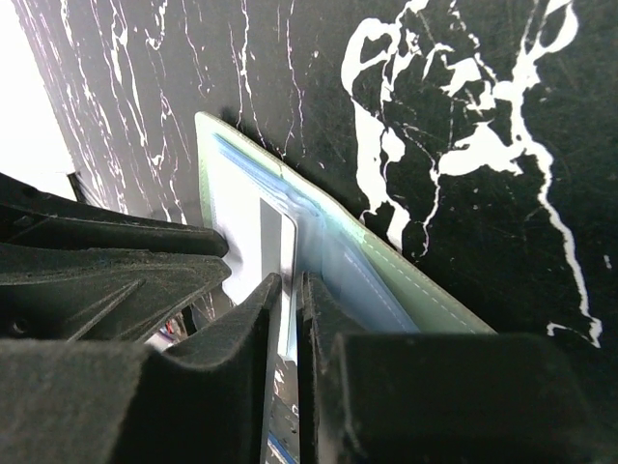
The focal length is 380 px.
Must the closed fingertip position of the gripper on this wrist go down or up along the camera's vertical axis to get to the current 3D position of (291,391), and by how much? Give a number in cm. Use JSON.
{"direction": "down", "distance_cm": 7.6}

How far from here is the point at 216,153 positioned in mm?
164

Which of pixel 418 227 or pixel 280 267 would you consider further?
pixel 280 267

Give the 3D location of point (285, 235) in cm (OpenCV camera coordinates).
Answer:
(-0.9, 0.0, 14.1)

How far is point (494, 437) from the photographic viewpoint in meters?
0.03

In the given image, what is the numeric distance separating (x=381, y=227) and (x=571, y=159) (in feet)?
0.18

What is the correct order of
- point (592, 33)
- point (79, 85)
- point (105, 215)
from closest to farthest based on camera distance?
1. point (592, 33)
2. point (105, 215)
3. point (79, 85)

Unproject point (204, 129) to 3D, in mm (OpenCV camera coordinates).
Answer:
(-47, -47, 167)

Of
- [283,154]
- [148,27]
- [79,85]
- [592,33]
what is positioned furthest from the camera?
[79,85]

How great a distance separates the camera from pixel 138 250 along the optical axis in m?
0.15

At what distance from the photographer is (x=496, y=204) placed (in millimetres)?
85

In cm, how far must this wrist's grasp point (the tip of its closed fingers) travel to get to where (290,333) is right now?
3.9

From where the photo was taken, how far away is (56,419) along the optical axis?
1.15 inches

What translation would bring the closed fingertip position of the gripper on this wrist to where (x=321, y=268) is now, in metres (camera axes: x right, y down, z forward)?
(0.012, -0.005, -0.007)

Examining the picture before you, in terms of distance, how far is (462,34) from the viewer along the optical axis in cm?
7.7

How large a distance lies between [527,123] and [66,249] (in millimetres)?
167

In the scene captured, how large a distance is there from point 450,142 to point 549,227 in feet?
0.09

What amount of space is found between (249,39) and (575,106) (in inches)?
4.06

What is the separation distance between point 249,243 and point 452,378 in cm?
14.1

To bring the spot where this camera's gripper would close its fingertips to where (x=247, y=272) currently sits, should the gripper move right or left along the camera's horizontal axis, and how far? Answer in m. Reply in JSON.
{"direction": "left", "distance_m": 0.021}

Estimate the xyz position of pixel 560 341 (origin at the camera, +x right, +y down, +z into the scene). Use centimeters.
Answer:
(5.7, 2.4, 8.5)

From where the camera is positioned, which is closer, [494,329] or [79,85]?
[494,329]

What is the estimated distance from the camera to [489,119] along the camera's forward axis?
7.9 centimetres

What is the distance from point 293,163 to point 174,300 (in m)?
0.08

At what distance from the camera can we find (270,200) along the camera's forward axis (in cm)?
13.9

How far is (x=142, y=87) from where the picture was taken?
0.737ft

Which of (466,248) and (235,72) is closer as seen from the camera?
(466,248)
